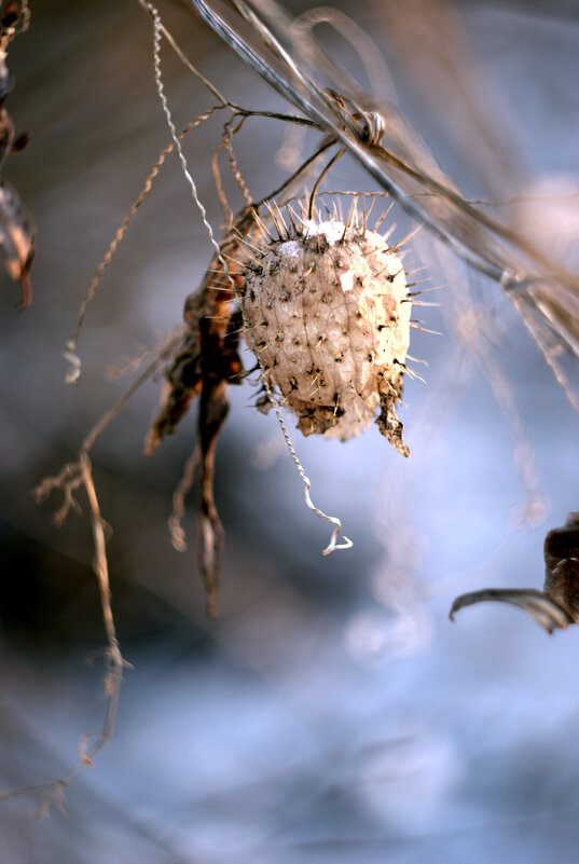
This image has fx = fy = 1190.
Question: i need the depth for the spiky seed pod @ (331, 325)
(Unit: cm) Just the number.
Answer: 21.6

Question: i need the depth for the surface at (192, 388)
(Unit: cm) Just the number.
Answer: 25.6

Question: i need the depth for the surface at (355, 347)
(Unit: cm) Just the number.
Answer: 21.7

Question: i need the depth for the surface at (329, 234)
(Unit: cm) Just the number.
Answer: 21.9

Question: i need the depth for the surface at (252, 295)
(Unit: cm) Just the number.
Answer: 22.2

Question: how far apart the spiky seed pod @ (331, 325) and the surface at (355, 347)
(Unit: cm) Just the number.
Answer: 0.6

